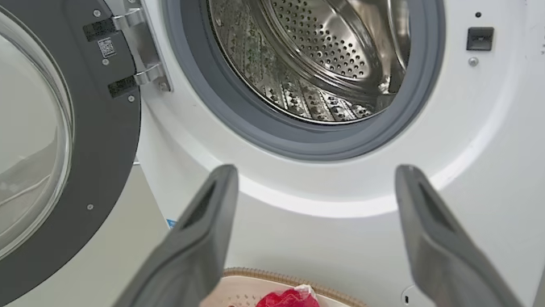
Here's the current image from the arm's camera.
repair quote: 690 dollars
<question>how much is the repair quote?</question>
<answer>the repair quote is 690 dollars.</answer>
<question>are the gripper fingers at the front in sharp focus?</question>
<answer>no, they look blurry compared with what's behind them.</answer>
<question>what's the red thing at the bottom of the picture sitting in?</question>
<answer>a pale basket</answer>
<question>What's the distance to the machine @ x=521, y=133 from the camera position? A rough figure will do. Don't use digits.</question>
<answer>thirty-seven centimetres</answer>
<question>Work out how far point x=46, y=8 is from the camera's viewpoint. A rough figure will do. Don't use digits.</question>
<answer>forty-five centimetres</answer>
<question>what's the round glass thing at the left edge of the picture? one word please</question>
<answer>door</answer>
